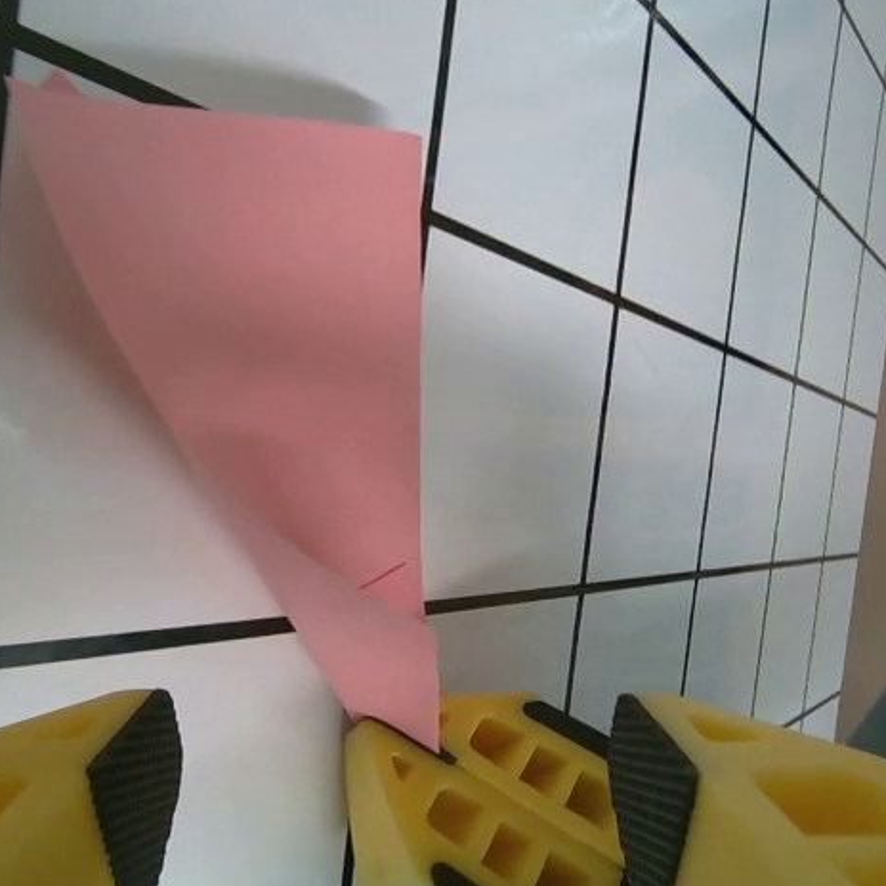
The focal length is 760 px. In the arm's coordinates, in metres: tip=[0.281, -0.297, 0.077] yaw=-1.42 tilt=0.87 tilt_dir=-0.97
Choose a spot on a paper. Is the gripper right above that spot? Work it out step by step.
Paper: pixel (245, 247)
Spot straight below the gripper: (128, 605)
Offset right in the image ~ 0.026 m
Offset up in the image ~ 0.067 m
Image right, in the arm's axes = (cos(yaw), sin(yaw)) = (cos(-1.42), sin(-1.42)) = (0.150, -0.989)
Image up, in the arm's axes = (-sin(yaw), cos(yaw)) = (0.989, 0.150)
Move = offset right * image right + offset up * image up = 0.026 * (0.150, -0.989) + 0.067 * (0.989, 0.150) = (0.070, -0.016) m
New position = tip + move = (0.281, -0.297) + (0.070, -0.016) = (0.351, -0.313) m
Distance to move = sqrt(0.070**2 + (-0.016)**2) = 0.072 m
Lined up (within 0.02 m)? 0.072 >= 0.02, so no
